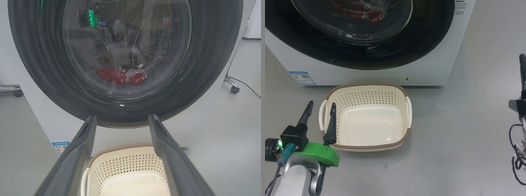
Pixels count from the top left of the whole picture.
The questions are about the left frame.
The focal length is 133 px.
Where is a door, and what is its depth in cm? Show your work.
Pixel: (36, 68)
Edge pixels: (23, 63), (223, 63)
Span in the image = 223 - 23 = 200 px
Real span ~ 41.9 cm
Distance = focal length * real span / span in the image = 133 * 41.9 / 200 = 27.9 cm
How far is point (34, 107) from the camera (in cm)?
34.1
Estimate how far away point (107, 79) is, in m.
0.367
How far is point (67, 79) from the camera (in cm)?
30.6
